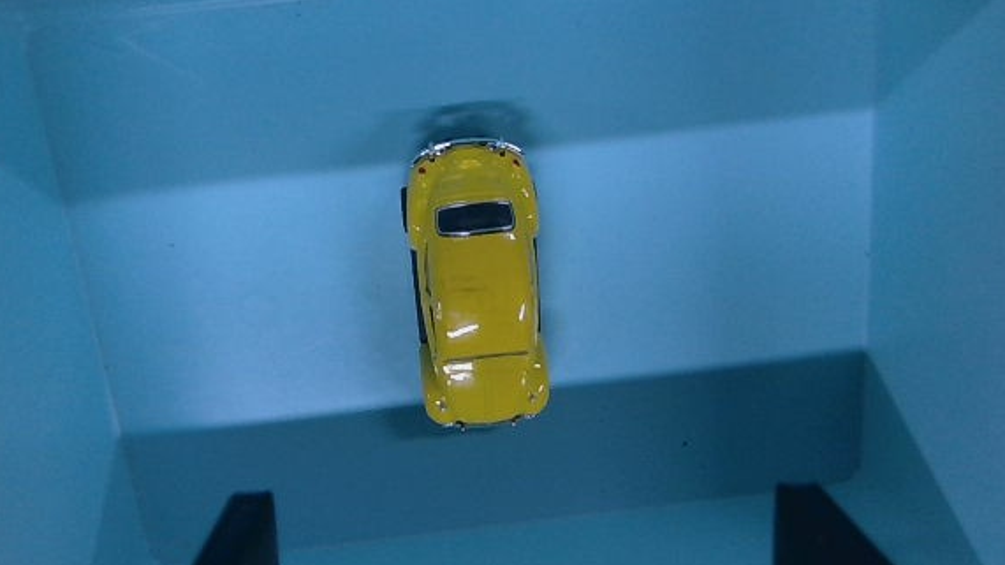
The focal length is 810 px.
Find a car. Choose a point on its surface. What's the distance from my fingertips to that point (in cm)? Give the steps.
Where the fingertips would meet: at (521, 511), depth ≈ 16.0 cm
Car: at (469, 201), depth ≈ 26.8 cm
Forward = object depth − fingertip depth = 26.8 − 16.0 = 10.8 cm
Right of the fingertips ≈ -1.0 cm
Down from the fingertips ≈ -6.1 cm
Total distance = √(forward² + right² + down²) = √(10.8² + (-1.0)² + (-6.1)²) = 12.4 cm
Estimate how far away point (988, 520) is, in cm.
26.6
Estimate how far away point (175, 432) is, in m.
0.319
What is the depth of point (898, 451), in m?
0.311
